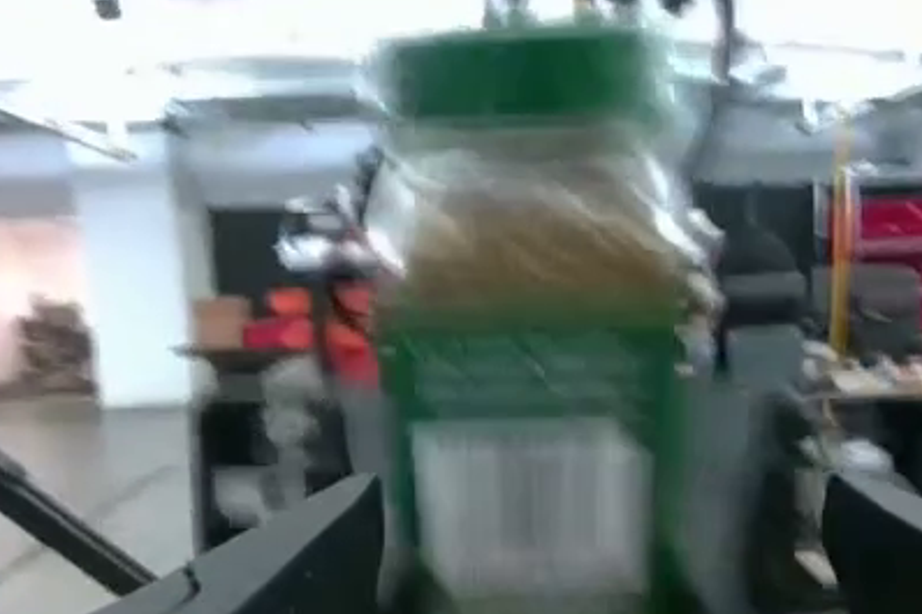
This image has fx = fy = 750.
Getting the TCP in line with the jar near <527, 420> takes 0.011 metres to the left and 0.011 metres up.
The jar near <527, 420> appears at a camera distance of 0.110 metres.
